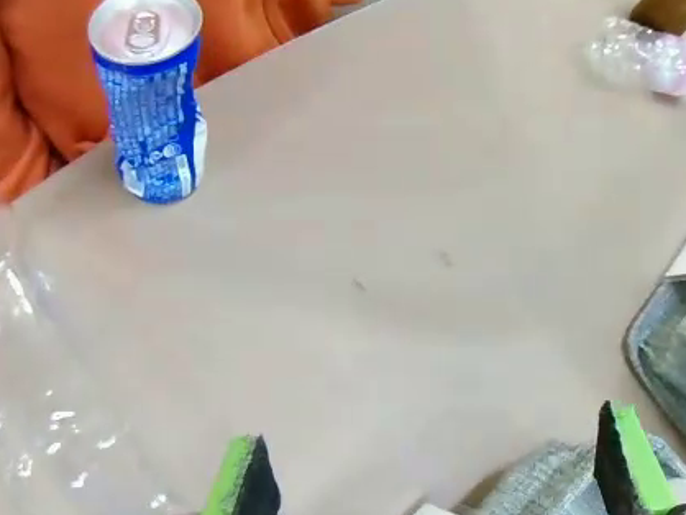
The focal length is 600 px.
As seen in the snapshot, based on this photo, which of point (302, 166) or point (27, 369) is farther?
point (302, 166)

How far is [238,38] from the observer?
40.0 centimetres

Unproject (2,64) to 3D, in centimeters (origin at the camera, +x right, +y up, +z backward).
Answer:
(-23.1, 13.0, -34.1)

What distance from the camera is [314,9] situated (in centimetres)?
46.5

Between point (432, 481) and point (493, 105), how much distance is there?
0.270 metres

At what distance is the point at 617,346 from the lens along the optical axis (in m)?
0.364

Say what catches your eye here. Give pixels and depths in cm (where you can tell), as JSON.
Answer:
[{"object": "dented blue can", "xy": [146, 91], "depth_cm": 24.8}, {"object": "large clear bottle", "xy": [18, 364]}]

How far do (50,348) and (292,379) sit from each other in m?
0.138

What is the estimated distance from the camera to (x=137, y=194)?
1.101 ft

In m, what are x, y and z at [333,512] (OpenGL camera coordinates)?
(-0.007, -0.134, -0.295)

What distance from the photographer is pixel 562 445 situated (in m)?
0.326

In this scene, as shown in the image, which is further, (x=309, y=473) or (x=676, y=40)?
(x=676, y=40)

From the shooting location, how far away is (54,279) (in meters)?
0.317

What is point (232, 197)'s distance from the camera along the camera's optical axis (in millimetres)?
356

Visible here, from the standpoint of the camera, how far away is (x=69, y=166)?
34.5 cm

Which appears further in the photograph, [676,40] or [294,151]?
[676,40]

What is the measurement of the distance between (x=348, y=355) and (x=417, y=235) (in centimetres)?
8.9

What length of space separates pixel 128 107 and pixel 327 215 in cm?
14.5
